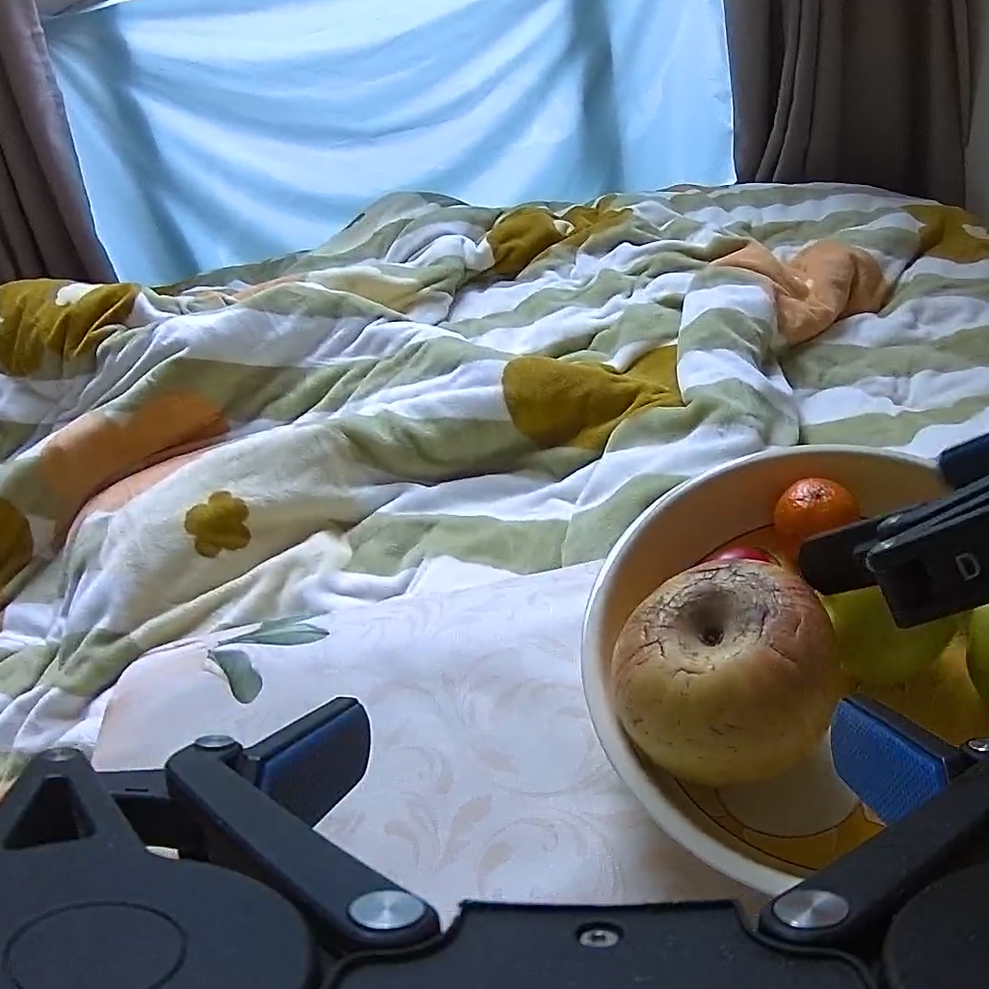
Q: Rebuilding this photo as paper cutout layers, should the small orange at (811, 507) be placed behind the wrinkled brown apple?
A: Yes.
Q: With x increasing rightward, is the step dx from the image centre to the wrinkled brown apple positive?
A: Yes.
